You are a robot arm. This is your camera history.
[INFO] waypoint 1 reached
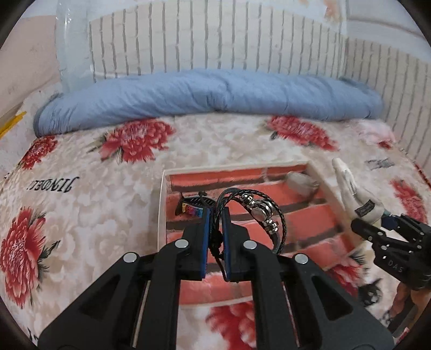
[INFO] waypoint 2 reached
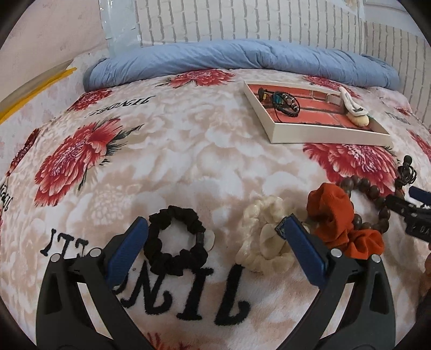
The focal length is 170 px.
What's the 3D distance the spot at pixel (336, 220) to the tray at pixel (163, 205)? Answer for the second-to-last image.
33.2 centimeters
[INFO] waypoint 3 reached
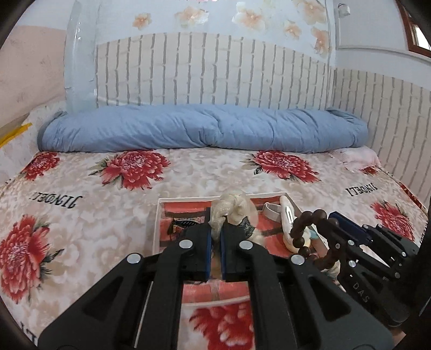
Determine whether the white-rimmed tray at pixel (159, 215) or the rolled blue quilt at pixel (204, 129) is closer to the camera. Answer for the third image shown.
the white-rimmed tray
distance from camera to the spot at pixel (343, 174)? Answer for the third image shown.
61.1 centimeters
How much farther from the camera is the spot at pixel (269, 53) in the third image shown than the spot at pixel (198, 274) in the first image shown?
82.1 centimeters
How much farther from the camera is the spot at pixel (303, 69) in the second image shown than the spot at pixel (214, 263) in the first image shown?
39.6 centimeters
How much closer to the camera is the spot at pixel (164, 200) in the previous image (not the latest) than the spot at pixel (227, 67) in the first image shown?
69.5 centimeters
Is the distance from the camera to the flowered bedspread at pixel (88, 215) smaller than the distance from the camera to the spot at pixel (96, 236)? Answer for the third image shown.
no
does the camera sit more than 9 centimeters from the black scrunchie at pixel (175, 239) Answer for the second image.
yes
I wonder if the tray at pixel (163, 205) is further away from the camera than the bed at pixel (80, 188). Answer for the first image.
no
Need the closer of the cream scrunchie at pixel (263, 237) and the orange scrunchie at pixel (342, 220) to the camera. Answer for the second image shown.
the orange scrunchie
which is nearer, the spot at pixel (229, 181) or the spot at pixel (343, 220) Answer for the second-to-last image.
the spot at pixel (343, 220)
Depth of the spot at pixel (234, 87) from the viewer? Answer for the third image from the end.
58.7 centimeters
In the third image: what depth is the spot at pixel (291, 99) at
107.1 centimeters
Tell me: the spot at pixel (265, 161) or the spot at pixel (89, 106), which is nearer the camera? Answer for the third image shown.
the spot at pixel (265, 161)
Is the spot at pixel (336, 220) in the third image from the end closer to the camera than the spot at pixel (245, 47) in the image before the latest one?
yes
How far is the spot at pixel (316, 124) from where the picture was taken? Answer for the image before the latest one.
27.9 centimeters
